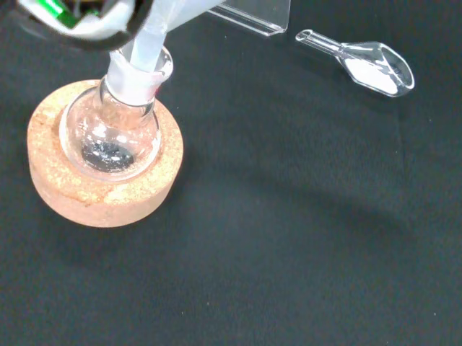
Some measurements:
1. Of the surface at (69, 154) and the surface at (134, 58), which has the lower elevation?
surface at (69, 154)
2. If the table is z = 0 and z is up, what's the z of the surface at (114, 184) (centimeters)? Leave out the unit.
2.9
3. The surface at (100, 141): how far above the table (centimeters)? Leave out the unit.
4.1
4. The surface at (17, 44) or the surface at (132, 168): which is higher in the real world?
surface at (132, 168)
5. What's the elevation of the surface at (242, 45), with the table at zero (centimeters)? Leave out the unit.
0.0
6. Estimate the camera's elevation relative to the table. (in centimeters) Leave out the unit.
23.4
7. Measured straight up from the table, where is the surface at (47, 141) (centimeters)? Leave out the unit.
3.0
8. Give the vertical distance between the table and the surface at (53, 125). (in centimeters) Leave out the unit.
3.0
